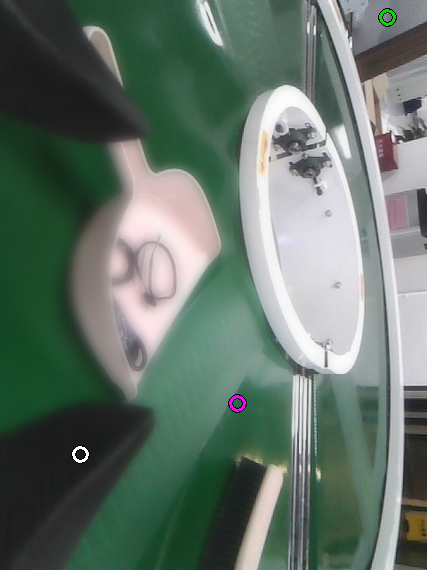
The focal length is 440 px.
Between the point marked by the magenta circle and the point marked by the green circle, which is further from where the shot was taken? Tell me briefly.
Looks like the point marked by the green circle.
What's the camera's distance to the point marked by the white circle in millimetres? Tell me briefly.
It's 94 mm away.
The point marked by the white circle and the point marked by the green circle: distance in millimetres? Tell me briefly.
The distance is about 2164 mm.
